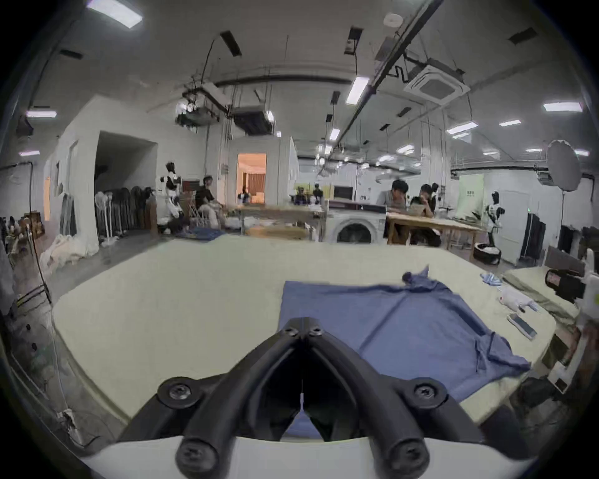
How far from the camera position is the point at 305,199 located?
9.737 ft

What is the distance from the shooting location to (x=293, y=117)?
7.759 meters

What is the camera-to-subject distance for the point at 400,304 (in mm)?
458

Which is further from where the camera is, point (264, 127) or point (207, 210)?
point (264, 127)

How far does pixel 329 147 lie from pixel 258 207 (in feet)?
26.880

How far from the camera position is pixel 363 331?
0.368 metres

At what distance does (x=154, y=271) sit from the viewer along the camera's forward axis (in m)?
0.532

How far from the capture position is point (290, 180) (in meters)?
7.020

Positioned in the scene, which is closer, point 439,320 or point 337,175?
point 439,320

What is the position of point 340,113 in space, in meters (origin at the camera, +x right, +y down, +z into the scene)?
(1.995, -6.250, 7.218)

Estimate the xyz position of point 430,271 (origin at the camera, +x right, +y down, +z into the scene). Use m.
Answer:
(0.657, 0.158, 0.734)

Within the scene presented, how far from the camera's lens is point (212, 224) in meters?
3.530

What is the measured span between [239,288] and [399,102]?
8.621 meters

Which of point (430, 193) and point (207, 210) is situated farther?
point (207, 210)

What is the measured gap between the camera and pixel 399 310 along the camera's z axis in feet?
1.429

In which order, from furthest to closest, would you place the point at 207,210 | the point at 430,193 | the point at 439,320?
the point at 207,210
the point at 430,193
the point at 439,320

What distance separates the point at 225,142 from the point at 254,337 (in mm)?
6912

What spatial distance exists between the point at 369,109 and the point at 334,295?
9.128 meters

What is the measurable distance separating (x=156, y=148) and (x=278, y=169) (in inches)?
165.52

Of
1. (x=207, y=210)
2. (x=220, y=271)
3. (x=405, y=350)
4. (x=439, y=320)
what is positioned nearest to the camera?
(x=405, y=350)

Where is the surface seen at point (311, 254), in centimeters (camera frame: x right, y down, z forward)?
(6.0, 7.4, 91.6)

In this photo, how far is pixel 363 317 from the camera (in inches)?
16.31

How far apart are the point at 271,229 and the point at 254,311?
1801 millimetres
